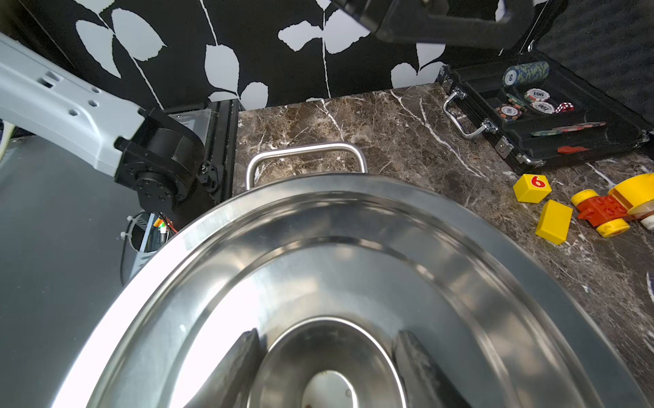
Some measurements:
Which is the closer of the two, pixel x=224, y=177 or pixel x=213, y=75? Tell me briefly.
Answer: Going with pixel x=224, y=177.
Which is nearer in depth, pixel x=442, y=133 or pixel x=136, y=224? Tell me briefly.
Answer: That's pixel x=136, y=224.
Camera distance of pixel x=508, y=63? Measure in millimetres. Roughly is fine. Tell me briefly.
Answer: Pixel x=508, y=63 sits about 505 mm away.
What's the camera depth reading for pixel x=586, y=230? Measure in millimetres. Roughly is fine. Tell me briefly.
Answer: About 310 mm.
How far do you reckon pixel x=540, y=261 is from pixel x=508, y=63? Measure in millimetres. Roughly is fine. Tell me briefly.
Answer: Close to 442 mm.
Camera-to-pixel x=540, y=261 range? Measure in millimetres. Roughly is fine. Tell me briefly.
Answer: It's 292 mm away.
